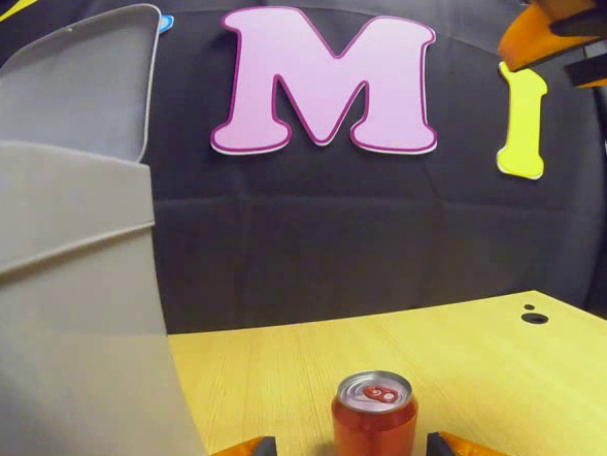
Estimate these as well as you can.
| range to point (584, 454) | 15.8 cm |
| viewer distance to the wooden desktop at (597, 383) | 26.4 cm |
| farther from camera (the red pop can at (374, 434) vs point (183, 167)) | point (183, 167) |
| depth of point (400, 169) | 51.2 cm |
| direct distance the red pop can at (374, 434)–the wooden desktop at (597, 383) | 37.2 cm |
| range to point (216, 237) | 50.5 cm |
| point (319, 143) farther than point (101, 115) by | 27.2 cm |
